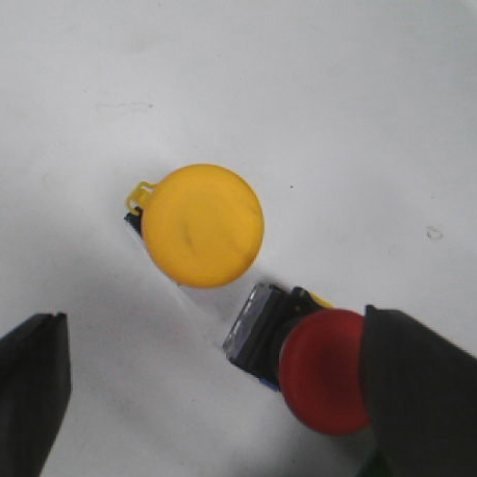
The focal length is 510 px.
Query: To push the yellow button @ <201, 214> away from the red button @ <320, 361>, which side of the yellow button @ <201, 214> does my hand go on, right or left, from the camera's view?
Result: right
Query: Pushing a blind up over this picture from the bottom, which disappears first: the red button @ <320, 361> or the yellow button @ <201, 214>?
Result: the red button
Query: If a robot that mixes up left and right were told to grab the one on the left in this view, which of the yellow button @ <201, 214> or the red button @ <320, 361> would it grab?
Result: the red button
